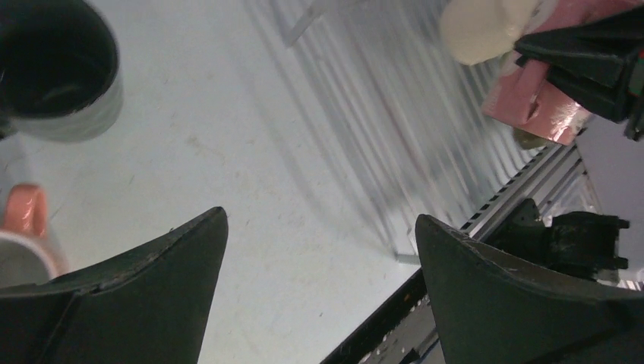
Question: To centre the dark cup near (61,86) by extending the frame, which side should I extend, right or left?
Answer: left

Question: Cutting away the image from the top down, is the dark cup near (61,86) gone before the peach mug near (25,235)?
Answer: yes

